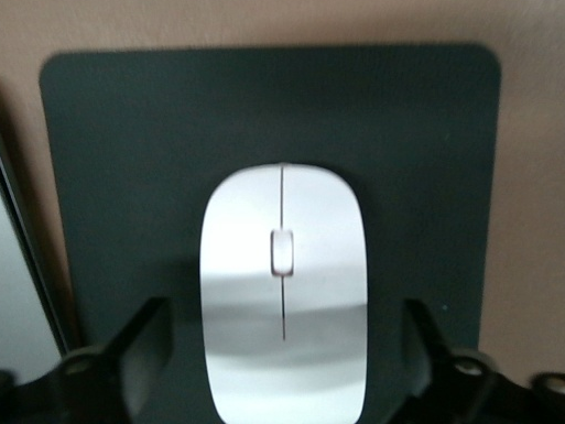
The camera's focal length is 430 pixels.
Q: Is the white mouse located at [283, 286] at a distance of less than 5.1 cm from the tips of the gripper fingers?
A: Yes.
